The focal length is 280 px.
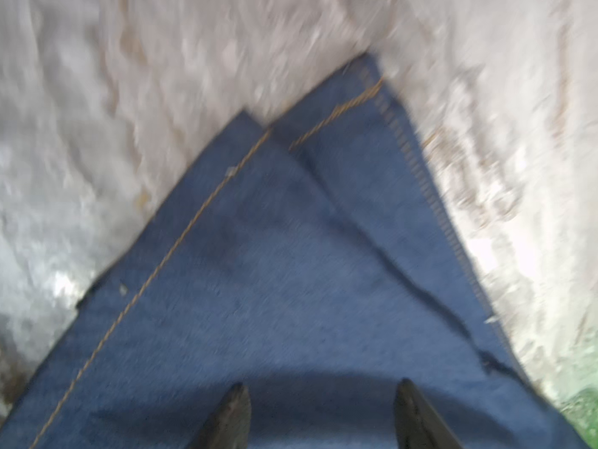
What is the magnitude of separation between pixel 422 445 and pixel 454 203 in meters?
0.14

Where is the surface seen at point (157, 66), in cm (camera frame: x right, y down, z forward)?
(-5.1, -5.4, 11.0)

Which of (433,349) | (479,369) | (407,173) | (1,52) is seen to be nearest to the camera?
(1,52)

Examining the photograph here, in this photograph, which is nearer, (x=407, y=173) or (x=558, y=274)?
(x=407, y=173)

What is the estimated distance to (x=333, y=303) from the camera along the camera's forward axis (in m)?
0.16

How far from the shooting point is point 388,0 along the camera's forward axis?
128mm

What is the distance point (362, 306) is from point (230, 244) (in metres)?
0.08

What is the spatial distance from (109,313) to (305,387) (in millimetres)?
107

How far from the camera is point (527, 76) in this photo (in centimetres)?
16.2

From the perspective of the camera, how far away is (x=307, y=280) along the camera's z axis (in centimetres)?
14.9

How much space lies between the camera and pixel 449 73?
0.15 metres

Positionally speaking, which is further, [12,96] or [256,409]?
[256,409]

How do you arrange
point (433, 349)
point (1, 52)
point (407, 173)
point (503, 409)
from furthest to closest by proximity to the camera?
point (503, 409), point (433, 349), point (407, 173), point (1, 52)

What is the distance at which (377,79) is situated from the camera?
135 mm

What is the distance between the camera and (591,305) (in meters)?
0.25

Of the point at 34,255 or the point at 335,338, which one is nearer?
the point at 34,255

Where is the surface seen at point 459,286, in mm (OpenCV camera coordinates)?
(111, 40, 186)

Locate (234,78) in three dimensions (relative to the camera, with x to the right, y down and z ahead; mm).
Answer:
(-25, -55, 118)

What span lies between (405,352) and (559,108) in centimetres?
18.2

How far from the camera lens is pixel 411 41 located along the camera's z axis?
136mm

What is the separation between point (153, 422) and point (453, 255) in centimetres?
18.7

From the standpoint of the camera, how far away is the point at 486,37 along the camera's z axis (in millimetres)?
147

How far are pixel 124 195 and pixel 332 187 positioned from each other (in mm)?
87
